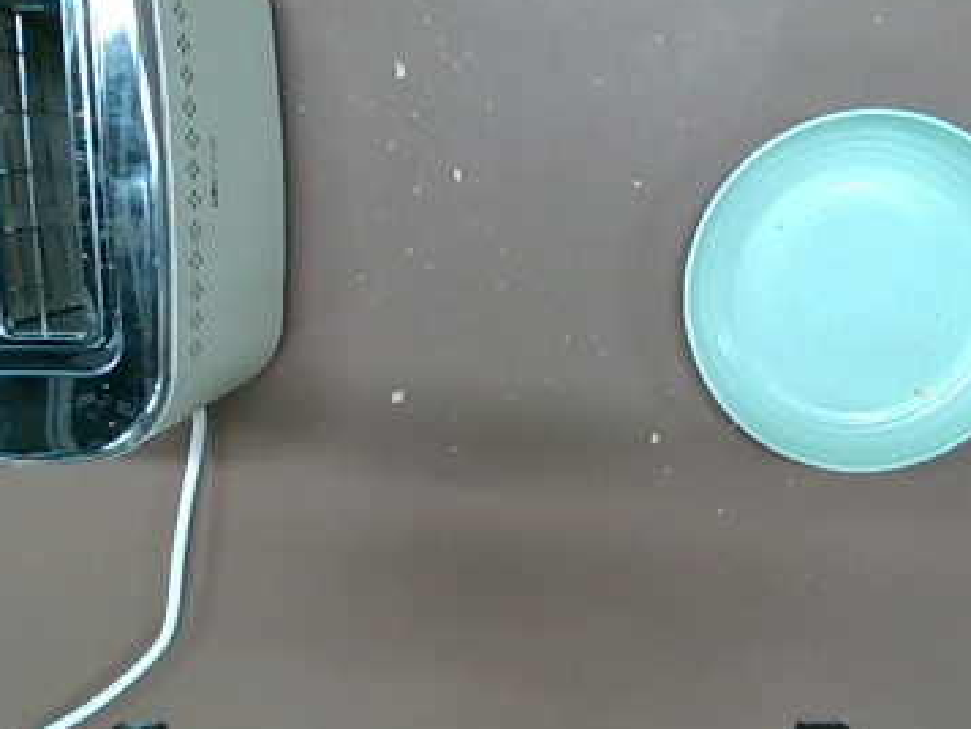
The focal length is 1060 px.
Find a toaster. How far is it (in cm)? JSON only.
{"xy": [99, 36], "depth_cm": 40.9}
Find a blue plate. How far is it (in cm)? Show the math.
Location: (866, 281)
Opposite edges: (869, 110), (869, 469)
Size in the image = 469 - 110 = 359 px
Physical size ≈ 19.7 cm
Distance = focal length × physical size / size in the image = 1060 × 19.7 / 359 = 58.2 cm
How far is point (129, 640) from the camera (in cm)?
64.7
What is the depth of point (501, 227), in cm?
59.4
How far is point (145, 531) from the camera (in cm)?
63.5
